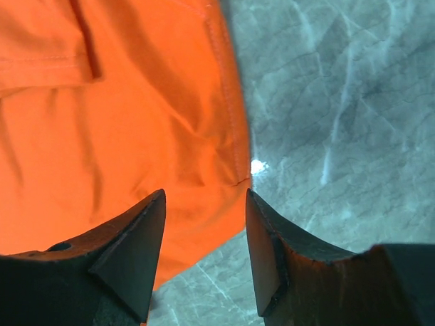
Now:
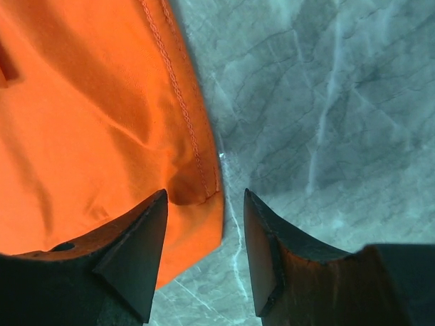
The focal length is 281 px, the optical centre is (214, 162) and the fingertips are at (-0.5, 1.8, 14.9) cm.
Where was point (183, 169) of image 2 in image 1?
[222, 155]
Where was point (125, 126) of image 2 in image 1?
[183, 116]
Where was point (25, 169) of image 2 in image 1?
[89, 152]
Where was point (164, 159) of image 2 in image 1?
[208, 146]
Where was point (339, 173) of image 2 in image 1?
[349, 168]
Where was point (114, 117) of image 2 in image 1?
[175, 108]
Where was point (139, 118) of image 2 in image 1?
[193, 111]
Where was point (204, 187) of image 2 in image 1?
[237, 172]
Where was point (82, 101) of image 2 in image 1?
[153, 95]
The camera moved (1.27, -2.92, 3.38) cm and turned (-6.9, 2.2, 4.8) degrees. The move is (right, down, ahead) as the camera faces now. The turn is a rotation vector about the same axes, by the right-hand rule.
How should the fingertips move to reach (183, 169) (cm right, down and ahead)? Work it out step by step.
Match in image 1: (222, 155)
Lens distortion: small
With the camera's turn undone = (222, 155) rotated by (6.9, -2.2, -4.8) degrees = (209, 121)
Parallax in y = 121 - 169 = -48 px
Pixels from centre = 121 - 162 = -41 px
Depth = (focal length * move down - pixels from centre * move ahead) / parallax = (281 * (-2.92) - (-41) * 3.38) / (-48) = (-820.52 - (-138.58)) / (-48) = -681.94 / (-48) = 14.2 cm
Right of the camera = (x - centre x) * depth / focal length = (183 - 214) * 14.2 / 281 = -1.6 cm
Down from the camera = (y - centre y) * depth / focal length = (169 - 162) * 14.2 / 281 = 0.4 cm
Offset = (right, down, depth) - fingertips = (-1.6, 0.4, 14.2) - (-0.5, 1.8, 14.9) = (-1.1, -1.4, -0.7) cm
Would the fingertips close on that exact spot? maybe
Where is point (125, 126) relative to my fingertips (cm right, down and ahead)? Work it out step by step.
Match in image 1: (183, 116)
Lens distortion: small
With the camera's turn undone = (183, 116) rotated by (6.9, -2.2, -4.8) degrees = (166, 83)
Parallax in y = 83 - 126 = -43 px
Pixels from centre = 83 - 162 = -79 px
Depth = (focal length * move down - pixels from centre * move ahead) / parallax = (281 * (-2.92) - (-79) * 3.38) / (-43) = (-820.52 - (-267.02)) / (-43) = -553.5 / (-43) = 12.9 cm
Right of the camera = (x - centre x) * depth / focal length = (125 - 214) * 12.9 / 281 = -4.1 cm
Down from the camera = (y - centre y) * depth / focal length = (126 - 162) * 12.9 / 281 = -1.7 cm
Offset = (right, down, depth) - fingertips = (-4.1, -1.7, 12.9) - (-0.5, 1.8, 14.9) = (-3.6, -3.5, -2.0) cm
Would the fingertips close on that exact spot? no
